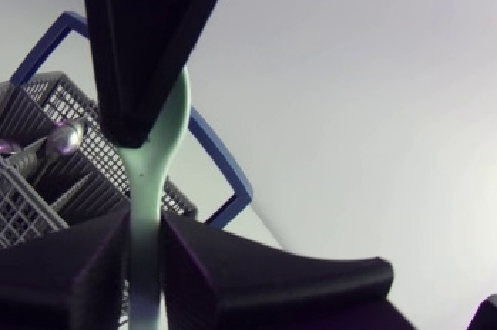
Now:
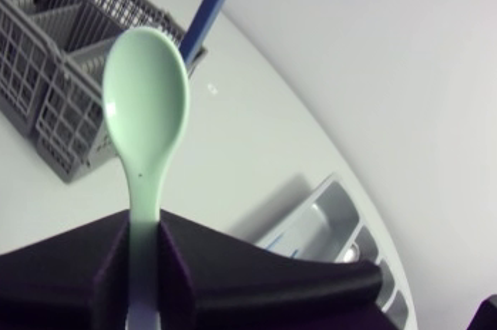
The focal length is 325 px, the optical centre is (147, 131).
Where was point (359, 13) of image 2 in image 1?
[307, 122]
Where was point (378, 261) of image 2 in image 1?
out of view
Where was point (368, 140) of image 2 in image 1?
[303, 232]
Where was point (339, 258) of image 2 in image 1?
out of view
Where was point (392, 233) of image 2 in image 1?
hidden
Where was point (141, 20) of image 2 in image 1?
hidden
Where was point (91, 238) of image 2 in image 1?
on the gripper
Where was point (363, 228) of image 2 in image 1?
hidden
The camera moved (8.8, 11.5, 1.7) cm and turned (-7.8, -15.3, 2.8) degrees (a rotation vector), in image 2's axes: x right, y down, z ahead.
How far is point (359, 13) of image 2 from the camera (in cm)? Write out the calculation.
In image 1: (307, 122)
Lens distortion: too large to triangulate
Depth ≈ 51.7 cm
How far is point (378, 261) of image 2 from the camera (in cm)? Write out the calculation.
In image 1: out of view, so can't triangulate
Depth ≈ 35.1 cm
